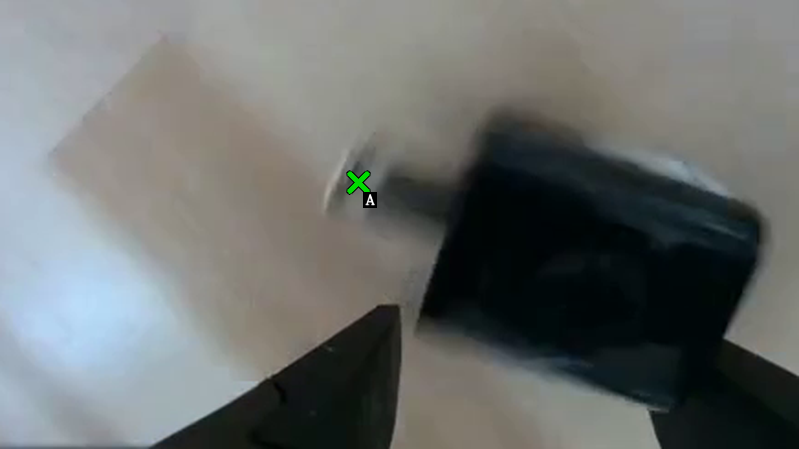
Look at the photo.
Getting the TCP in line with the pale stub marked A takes 0.030 metres left and 0.026 metres up.
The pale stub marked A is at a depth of 0.108 metres.
